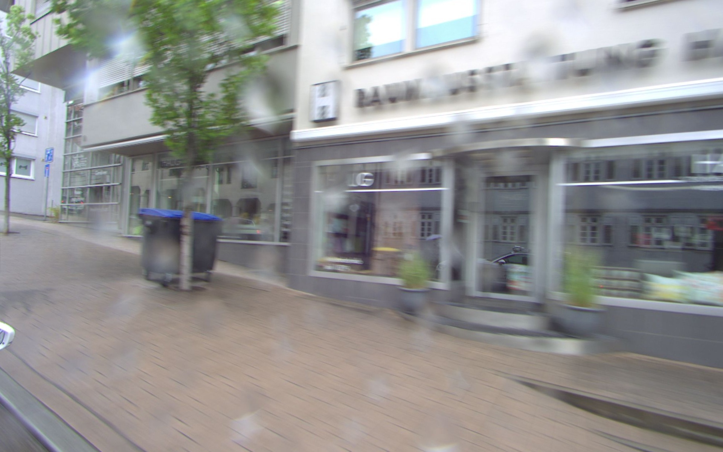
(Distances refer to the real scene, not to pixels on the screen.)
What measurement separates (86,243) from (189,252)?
6915mm

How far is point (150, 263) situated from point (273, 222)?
4.03 meters

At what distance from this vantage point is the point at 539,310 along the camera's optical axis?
564 centimetres

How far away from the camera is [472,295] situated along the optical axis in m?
6.70

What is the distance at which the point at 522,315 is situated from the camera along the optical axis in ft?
20.4

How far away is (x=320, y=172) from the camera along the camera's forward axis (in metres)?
7.45

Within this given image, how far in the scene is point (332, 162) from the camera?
7.15 m

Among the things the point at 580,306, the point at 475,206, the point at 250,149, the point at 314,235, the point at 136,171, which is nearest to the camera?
the point at 580,306

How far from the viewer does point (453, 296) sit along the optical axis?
6.18 m

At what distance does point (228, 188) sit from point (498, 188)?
332 inches

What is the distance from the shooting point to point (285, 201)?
31.0ft

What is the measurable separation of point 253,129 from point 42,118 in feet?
83.2

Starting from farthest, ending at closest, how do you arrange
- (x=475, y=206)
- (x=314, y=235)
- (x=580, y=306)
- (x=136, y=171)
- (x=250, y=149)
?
1. (x=136, y=171)
2. (x=250, y=149)
3. (x=314, y=235)
4. (x=475, y=206)
5. (x=580, y=306)

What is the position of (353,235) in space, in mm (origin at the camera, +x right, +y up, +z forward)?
(-237, 15, 8795)

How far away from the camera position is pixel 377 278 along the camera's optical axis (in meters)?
6.56

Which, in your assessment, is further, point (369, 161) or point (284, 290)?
point (284, 290)

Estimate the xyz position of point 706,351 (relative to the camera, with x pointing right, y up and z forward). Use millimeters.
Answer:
(4163, -1341, 4502)

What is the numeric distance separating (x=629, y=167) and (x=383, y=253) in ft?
18.6

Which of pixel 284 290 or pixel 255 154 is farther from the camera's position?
pixel 255 154

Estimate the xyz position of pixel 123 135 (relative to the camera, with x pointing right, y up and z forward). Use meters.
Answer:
(-6.94, 2.80, 10.76)

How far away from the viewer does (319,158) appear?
7.24 meters

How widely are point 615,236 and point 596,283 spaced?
4.95m

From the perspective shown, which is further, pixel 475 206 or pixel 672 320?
pixel 475 206
